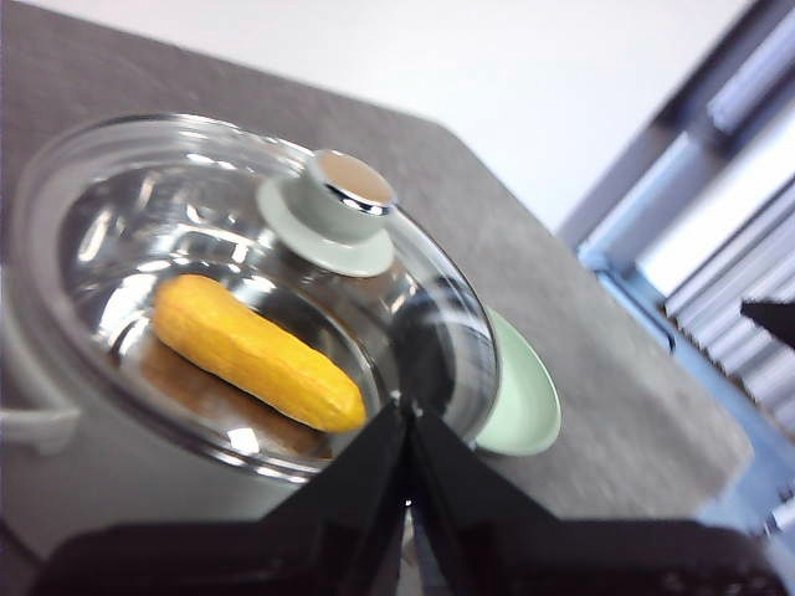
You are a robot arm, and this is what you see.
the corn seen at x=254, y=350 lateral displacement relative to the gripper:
Left: 8.4 cm.
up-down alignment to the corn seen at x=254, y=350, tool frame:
Down: 6.3 cm.
